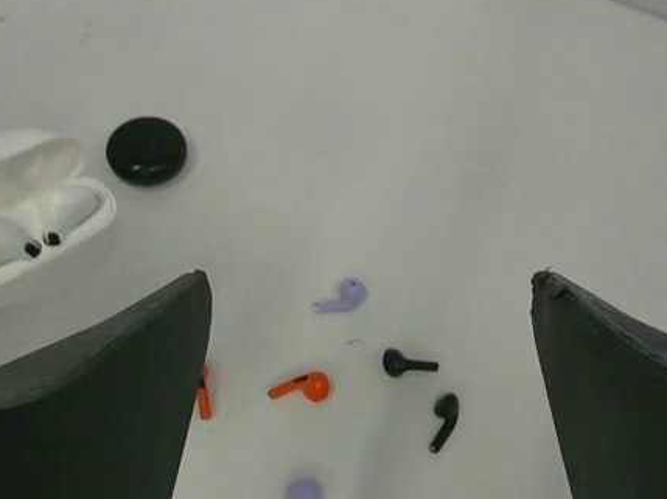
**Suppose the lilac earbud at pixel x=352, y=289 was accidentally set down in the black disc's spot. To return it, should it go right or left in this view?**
Right.

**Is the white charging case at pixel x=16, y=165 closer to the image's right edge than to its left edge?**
No.

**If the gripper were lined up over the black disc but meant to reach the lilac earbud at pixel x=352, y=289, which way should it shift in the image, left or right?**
Right.

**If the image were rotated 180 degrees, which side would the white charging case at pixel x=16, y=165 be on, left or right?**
Right.

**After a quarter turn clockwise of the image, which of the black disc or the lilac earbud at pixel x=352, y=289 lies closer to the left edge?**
The lilac earbud.

